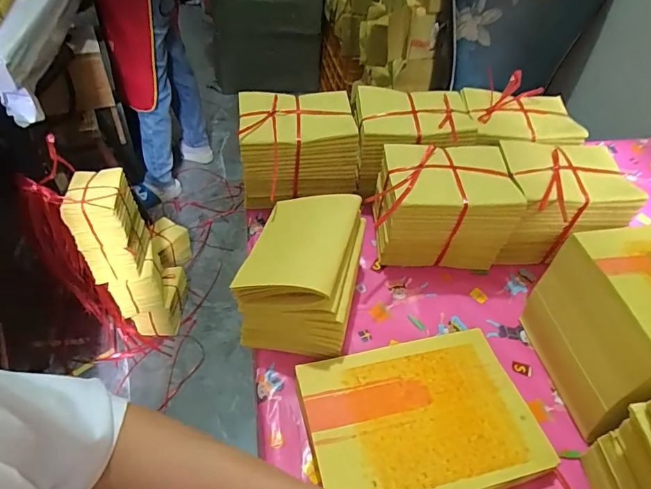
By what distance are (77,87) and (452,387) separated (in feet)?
4.47

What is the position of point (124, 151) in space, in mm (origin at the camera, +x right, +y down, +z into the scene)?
(-845, -390, 1841)

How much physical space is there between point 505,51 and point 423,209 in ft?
3.01

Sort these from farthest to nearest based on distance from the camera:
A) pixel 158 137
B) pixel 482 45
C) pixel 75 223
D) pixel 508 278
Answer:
1. pixel 158 137
2. pixel 482 45
3. pixel 75 223
4. pixel 508 278

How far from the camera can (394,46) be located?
1306 millimetres

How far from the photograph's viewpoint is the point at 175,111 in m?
1.73

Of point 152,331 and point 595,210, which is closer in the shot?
point 595,210

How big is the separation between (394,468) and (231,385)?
88.6 cm

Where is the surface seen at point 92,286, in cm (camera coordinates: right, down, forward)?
(-63.0, 11.3, 117.9)

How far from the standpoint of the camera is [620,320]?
16.49 inches

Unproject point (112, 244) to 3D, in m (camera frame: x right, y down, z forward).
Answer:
(-0.527, 0.001, 1.080)

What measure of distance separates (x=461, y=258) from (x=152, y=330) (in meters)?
1.04

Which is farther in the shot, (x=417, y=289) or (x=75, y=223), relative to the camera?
(x=75, y=223)

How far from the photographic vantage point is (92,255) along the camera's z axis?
109.5 centimetres

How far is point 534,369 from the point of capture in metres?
0.53

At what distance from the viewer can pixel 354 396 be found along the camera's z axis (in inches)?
18.35

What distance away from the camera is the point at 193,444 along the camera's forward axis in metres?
0.31

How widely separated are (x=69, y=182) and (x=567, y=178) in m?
1.02

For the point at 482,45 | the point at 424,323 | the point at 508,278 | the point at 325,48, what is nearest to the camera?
the point at 424,323

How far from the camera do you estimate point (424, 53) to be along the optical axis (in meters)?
1.30

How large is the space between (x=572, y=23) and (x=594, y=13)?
0.187 feet

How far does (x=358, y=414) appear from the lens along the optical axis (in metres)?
0.45
